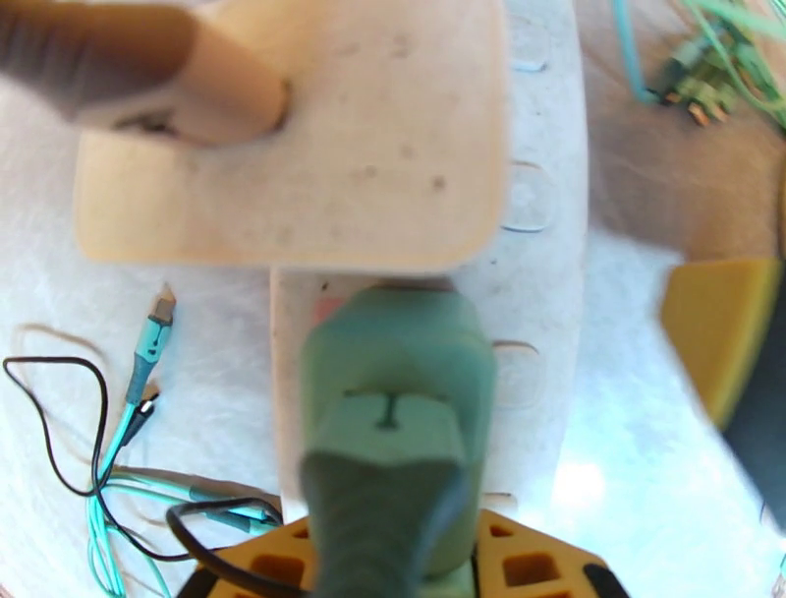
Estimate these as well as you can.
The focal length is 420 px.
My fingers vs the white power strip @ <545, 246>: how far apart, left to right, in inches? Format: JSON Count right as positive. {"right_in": 1.3}
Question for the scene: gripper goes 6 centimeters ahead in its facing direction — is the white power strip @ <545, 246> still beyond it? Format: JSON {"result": false}
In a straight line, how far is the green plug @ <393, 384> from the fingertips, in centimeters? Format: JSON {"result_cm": 4.9}
